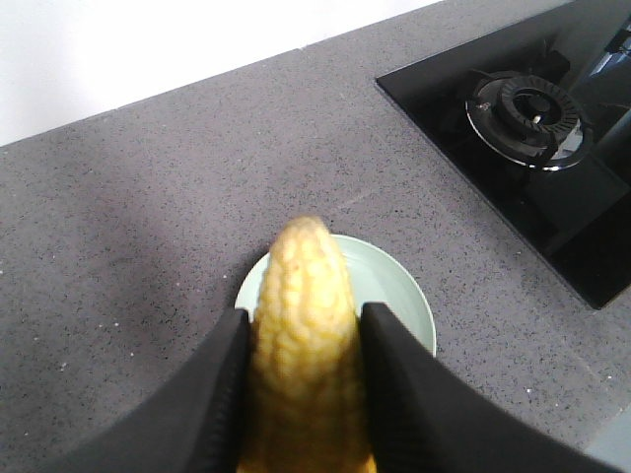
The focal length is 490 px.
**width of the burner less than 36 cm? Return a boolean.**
true

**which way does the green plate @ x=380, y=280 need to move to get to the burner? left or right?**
right

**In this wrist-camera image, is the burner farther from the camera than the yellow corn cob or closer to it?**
farther

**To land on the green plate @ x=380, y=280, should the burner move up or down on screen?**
down

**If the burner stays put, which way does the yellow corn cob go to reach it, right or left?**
right

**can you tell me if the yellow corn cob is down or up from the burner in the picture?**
down

